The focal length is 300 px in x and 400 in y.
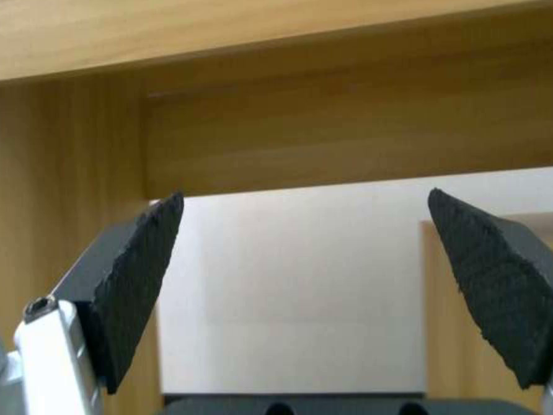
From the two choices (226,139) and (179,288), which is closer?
(226,139)

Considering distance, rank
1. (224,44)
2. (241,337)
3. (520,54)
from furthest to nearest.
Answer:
(241,337) → (520,54) → (224,44)

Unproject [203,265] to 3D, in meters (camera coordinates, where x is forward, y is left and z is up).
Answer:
(1.017, 0.244, -0.143)

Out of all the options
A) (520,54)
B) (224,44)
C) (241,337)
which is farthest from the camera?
(241,337)

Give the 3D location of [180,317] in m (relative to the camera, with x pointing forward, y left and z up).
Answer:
(1.054, 0.330, -0.284)

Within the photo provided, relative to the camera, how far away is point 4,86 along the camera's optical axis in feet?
1.171

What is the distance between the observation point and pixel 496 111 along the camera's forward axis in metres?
0.469

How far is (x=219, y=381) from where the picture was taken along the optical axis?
1037 millimetres

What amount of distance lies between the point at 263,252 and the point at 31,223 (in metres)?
0.644

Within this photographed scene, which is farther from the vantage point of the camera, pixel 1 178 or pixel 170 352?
pixel 170 352

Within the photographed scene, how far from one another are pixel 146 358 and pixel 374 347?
633 millimetres

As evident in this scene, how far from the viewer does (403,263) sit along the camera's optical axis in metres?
0.855

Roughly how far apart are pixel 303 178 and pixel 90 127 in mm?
350

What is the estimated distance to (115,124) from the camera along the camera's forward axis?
517 mm

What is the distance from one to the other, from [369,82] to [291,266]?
54.0cm

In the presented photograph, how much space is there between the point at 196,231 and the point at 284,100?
0.586 metres

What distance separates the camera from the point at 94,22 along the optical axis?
0.334 metres

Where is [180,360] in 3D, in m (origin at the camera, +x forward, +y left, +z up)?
(1.067, 0.334, -0.400)

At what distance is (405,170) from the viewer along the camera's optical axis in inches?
20.03

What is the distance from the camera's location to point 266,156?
563mm

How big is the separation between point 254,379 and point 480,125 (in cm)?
84.8

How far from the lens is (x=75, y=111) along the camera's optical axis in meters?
0.439
